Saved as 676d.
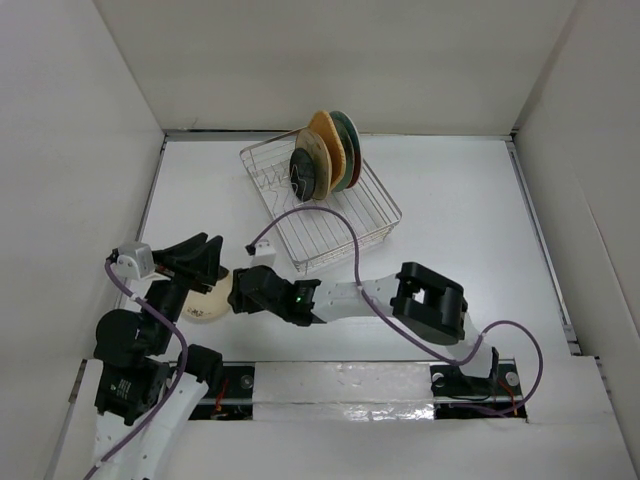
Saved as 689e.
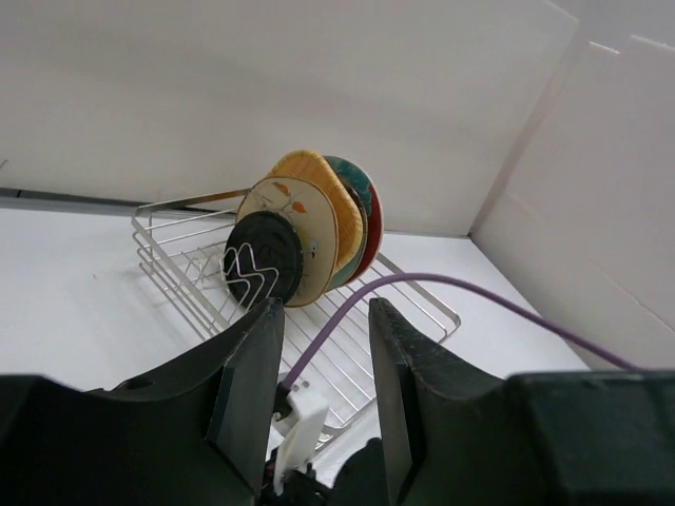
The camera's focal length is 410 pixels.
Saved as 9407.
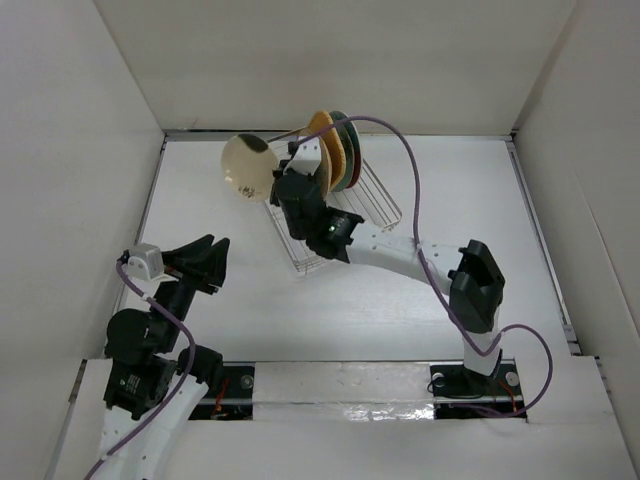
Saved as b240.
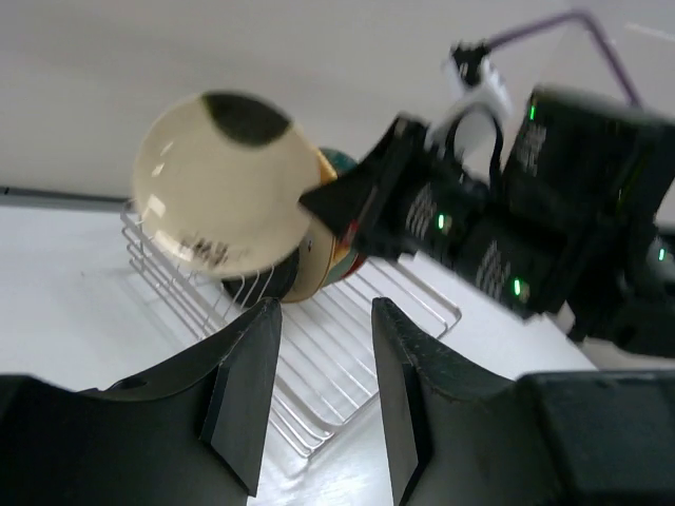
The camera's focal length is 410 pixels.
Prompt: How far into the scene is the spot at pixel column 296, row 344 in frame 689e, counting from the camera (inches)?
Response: about 24.2 inches

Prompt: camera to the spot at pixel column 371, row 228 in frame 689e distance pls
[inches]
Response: about 24.5 inches

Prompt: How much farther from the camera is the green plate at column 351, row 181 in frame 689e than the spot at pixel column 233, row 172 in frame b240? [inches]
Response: 11.8 inches

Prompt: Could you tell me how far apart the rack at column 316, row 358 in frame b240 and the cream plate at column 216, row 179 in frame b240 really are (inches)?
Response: about 13.1 inches

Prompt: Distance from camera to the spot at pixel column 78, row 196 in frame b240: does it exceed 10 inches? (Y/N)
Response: Y

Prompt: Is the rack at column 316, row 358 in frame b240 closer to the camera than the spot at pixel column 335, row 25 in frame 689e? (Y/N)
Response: Y

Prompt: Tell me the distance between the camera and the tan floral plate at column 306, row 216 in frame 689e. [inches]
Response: about 23.4 inches

